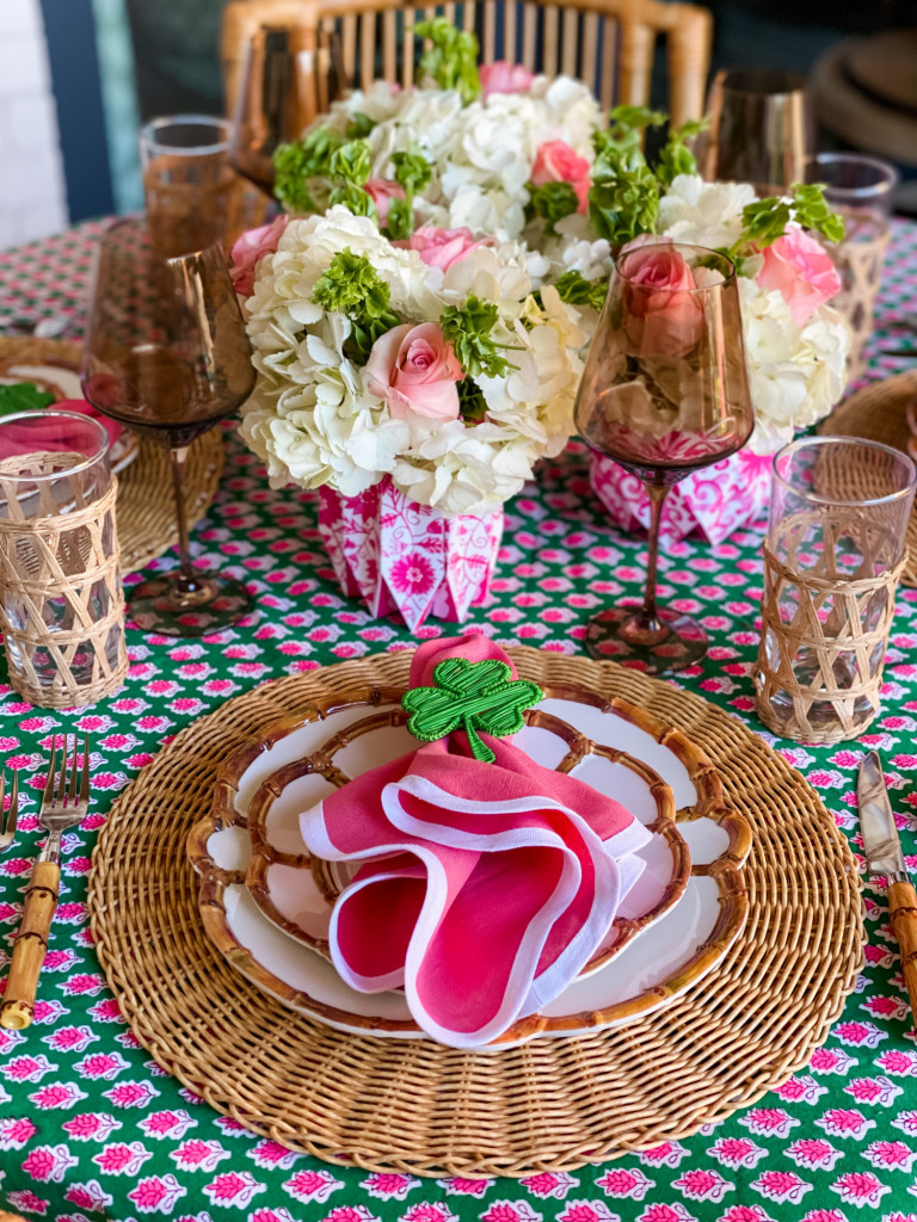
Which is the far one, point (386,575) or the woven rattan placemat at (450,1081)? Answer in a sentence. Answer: Checking point (386,575) against the woven rattan placemat at (450,1081), the farther from the camera turns out to be point (386,575).
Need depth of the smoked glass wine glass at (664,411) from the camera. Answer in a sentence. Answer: Seen from the camera, the smoked glass wine glass at (664,411) lies at a depth of 108.3 cm.
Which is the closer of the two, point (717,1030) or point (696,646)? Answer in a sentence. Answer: When point (717,1030) and point (696,646) are compared by distance to the camera, the closer is point (717,1030).
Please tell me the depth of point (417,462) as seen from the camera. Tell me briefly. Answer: The image puts point (417,462) at a depth of 110.7 cm.
